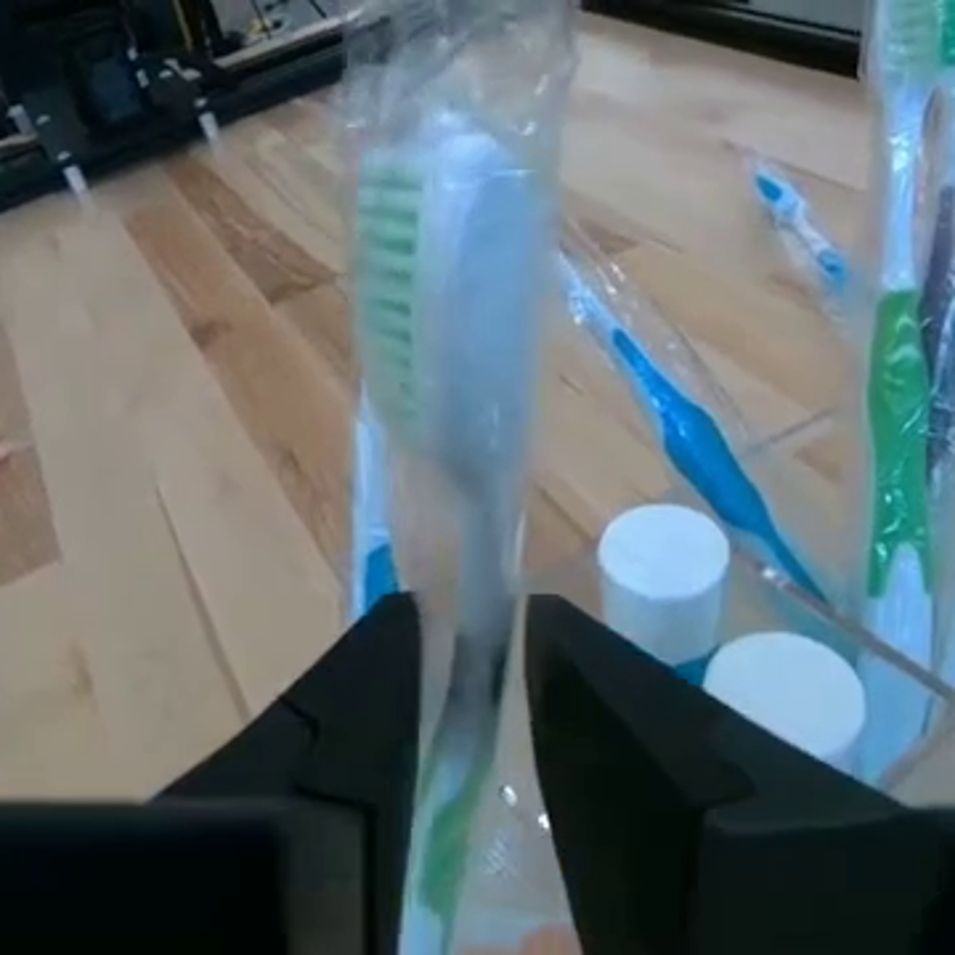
What is the fingertip distance to the wrapped green toothbrush at pixel x=452, y=253? [inches]
Answer:
The separation between the fingertips and the wrapped green toothbrush at pixel x=452, y=253 measures 1.9 inches.
